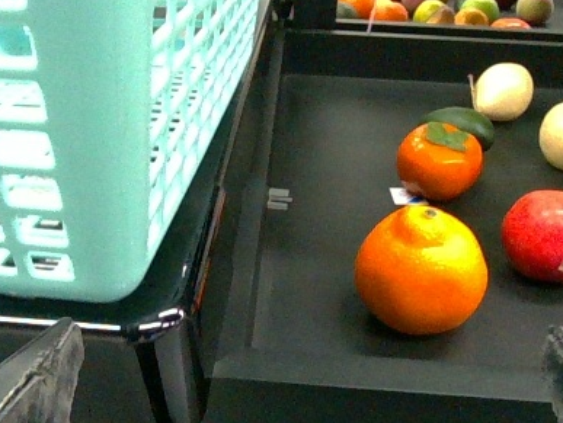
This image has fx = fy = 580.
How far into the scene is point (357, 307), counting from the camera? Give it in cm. 45.5
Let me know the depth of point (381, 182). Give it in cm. 67.2
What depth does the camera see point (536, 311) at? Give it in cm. 46.3
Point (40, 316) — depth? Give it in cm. 19.2
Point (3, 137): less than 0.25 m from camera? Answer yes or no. yes
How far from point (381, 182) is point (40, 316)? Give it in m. 0.523
